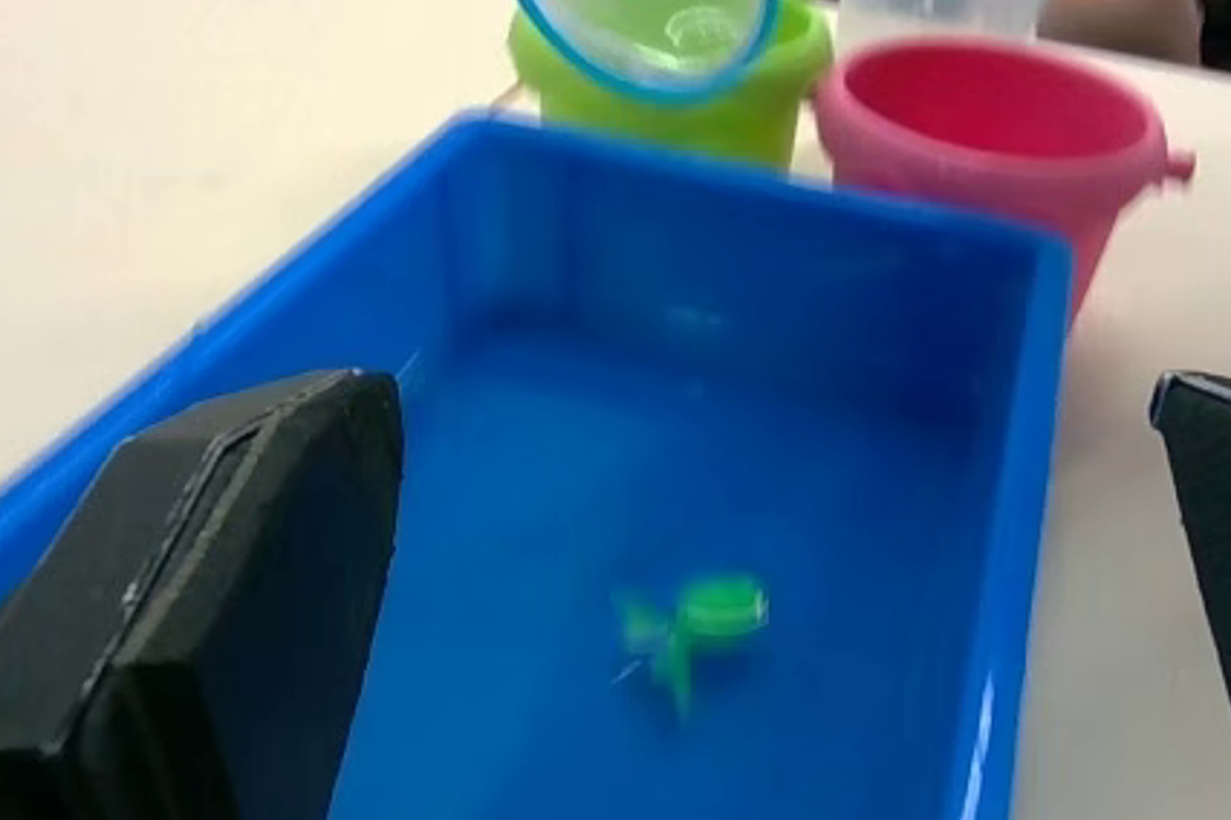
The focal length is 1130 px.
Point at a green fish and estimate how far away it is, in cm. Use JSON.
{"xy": [718, 607], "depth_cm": 27.0}
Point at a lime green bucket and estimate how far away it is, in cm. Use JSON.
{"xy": [770, 114], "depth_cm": 35.3}
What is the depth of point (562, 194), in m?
0.336
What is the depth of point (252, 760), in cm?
6.5
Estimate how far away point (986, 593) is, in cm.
20.8
